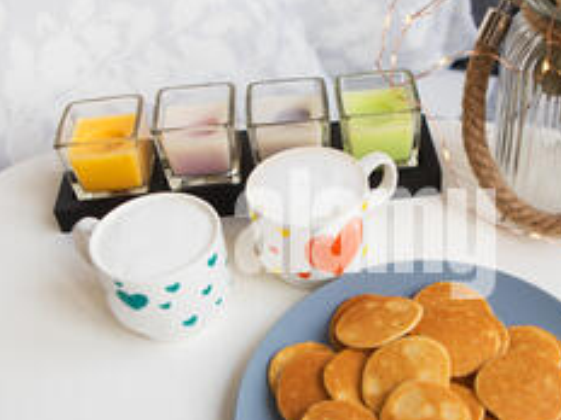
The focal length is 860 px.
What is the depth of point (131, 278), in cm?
59.8
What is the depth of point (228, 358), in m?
0.649
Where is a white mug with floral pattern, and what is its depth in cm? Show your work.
Pixel: (315, 211)
Endpoints: (259, 261), (385, 153)
Size in pixels = √((385 − 259)² + (261 − 153)²) = 166 px
Physical size ≈ 12.4 cm
Distance from the camera = focal length × physical size ÷ size in pixels = 860 × 12.4 ÷ 166 = 64.2 cm
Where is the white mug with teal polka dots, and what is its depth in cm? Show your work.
Pixel: (160, 264)
Endpoints: (110, 213), (214, 319)
Size in pixels = √((214 − 110)² + (319 − 213)²) = 148 px
Physical size ≈ 10.7 cm
Distance from the camera = focal length × physical size ÷ size in pixels = 860 × 10.7 ÷ 148 = 62.2 cm
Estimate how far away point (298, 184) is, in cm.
64.7
